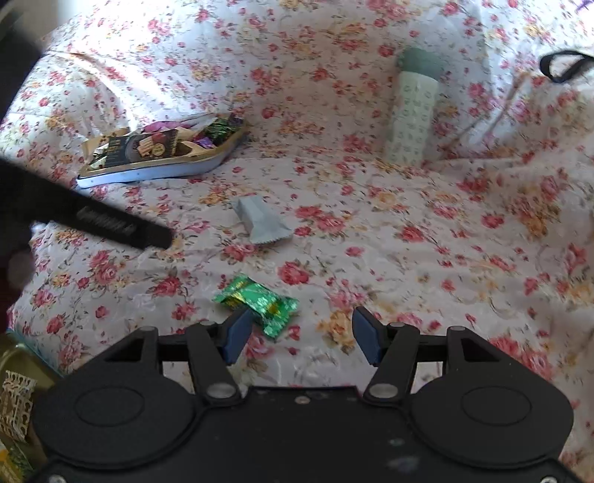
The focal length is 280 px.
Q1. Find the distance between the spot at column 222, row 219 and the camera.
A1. Around 11.1 inches

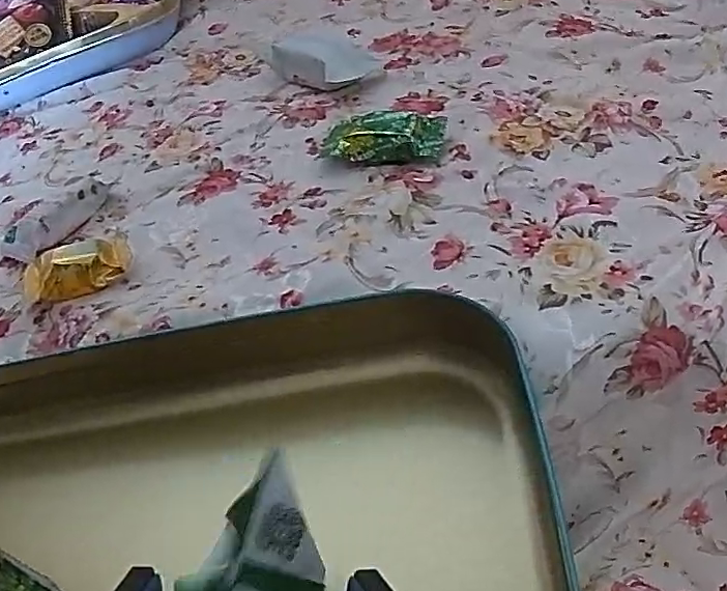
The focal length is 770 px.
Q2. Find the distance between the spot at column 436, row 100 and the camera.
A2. Around 15.1 inches

